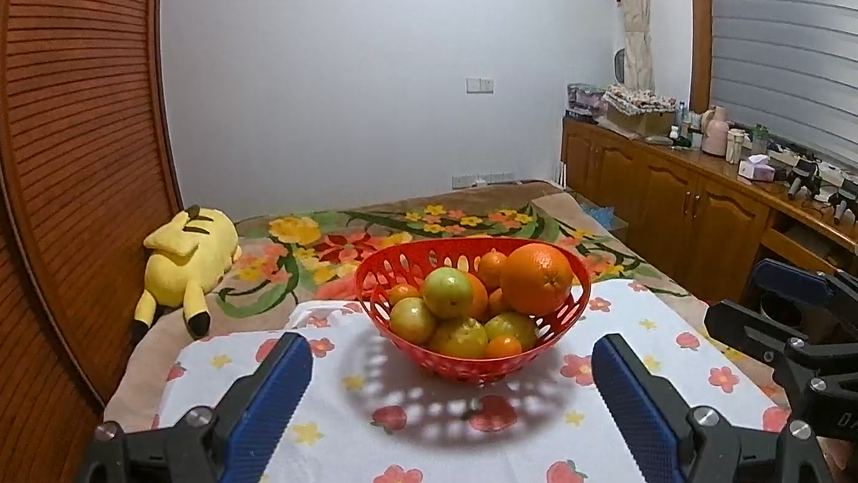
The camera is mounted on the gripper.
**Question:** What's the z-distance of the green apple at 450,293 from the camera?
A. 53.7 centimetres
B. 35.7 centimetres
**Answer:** B

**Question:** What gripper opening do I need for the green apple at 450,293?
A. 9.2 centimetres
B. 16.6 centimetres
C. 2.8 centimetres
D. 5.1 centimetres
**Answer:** D

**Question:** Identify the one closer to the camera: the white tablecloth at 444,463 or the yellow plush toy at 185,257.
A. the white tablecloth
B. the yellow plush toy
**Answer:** A

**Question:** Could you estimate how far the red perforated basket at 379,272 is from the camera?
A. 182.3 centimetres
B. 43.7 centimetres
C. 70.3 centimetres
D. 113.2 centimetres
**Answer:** B

